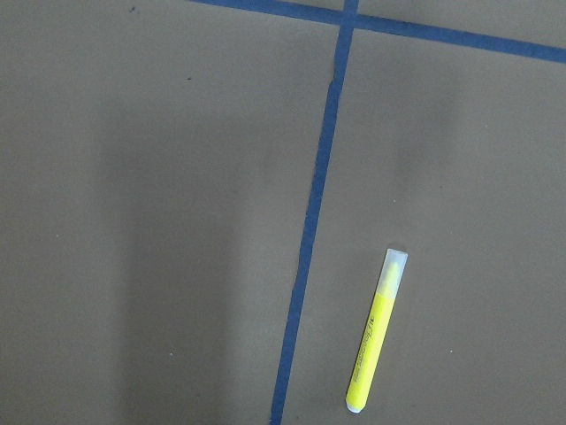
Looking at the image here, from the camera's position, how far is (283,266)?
0.32 meters

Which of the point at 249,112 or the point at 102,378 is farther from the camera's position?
the point at 102,378

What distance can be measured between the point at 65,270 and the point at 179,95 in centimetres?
16.7

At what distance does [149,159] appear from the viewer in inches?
12.39

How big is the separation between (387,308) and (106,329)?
0.743 ft

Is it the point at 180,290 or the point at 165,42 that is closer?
the point at 165,42

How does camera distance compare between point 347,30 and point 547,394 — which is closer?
point 347,30

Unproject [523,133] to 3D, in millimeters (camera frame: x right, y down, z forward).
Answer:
(177, -58, 303)

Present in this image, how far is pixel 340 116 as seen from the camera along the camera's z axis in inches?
12.06

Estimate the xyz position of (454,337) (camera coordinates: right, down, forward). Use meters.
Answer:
(0.135, 0.100, 0.324)

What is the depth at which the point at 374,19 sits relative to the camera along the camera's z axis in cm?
29.7

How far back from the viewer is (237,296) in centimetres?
32.6

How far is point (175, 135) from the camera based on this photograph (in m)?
0.31

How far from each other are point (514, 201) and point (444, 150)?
2.60 inches

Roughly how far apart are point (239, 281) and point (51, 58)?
221 mm

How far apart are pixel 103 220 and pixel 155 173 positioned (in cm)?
5.5

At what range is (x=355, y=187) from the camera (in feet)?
1.02

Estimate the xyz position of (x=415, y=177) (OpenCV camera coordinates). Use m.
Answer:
(0.099, -0.025, 0.310)

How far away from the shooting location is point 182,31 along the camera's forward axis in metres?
0.30

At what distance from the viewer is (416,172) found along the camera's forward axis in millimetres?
309

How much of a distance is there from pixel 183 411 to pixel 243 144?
22.4 cm
